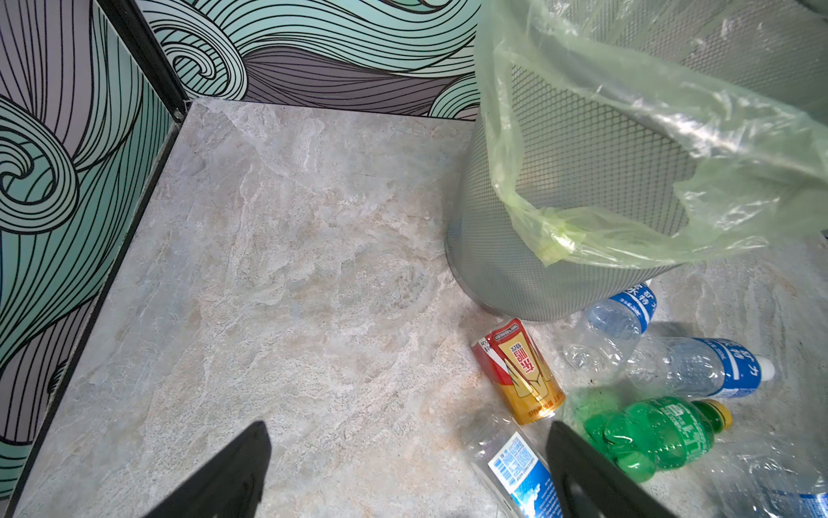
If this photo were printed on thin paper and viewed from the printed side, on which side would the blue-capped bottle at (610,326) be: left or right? right
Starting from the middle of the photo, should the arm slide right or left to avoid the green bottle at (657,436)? left
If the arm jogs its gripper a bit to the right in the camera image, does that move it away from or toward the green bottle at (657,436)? toward
